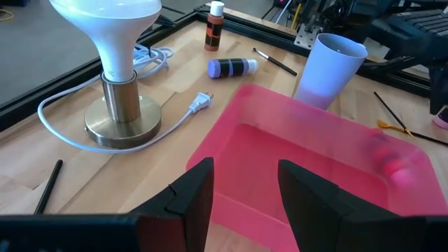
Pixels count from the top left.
Q1. Where the purple cup is the reference, is the white ball-topped lamp right or left of it in the photo?
A1. left

Q2. fingertips short of the white ball-topped lamp after moving the gripper 300 millimeters forward? (Y/N)
A2. N

